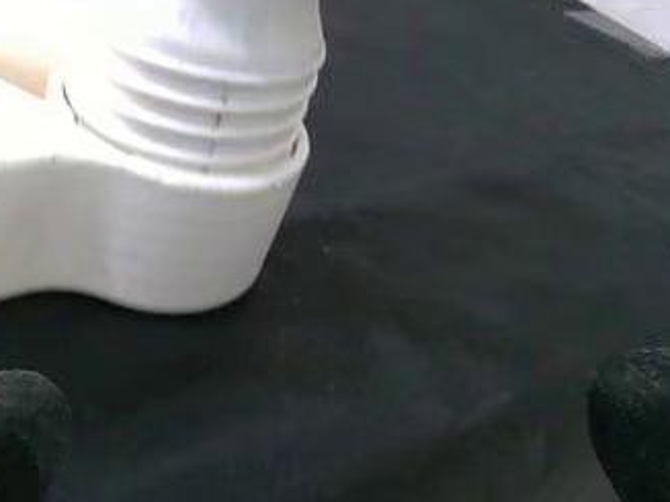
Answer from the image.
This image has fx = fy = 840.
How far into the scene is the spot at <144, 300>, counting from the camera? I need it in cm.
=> 20.0 cm
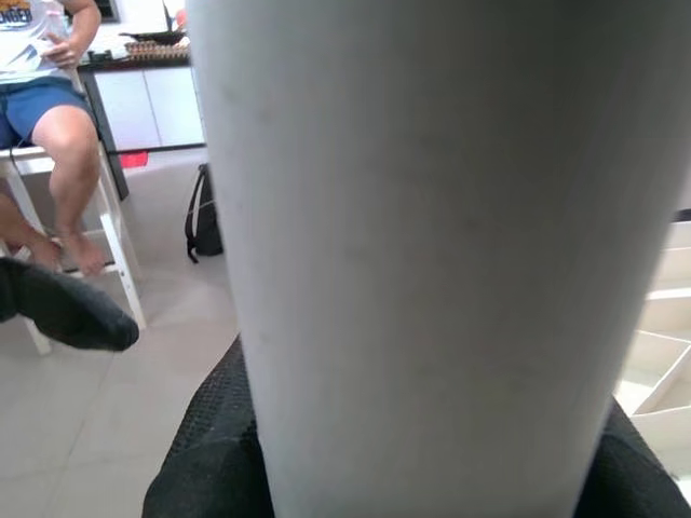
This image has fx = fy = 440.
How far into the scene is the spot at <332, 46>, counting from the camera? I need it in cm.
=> 4.0 cm
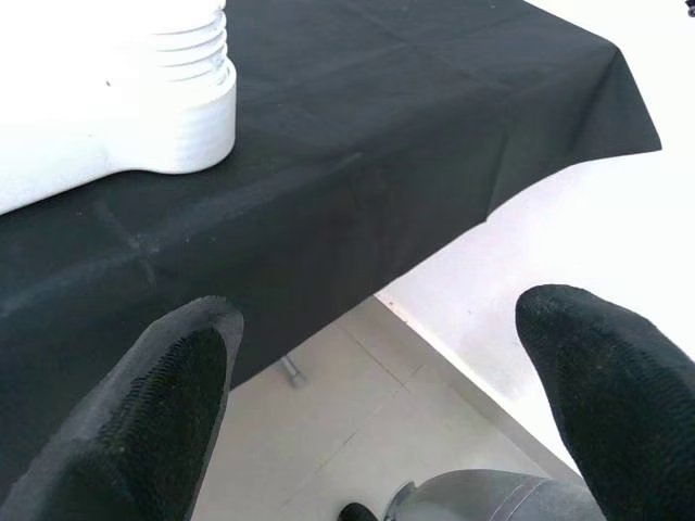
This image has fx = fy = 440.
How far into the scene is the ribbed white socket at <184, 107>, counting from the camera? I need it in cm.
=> 21.2 cm
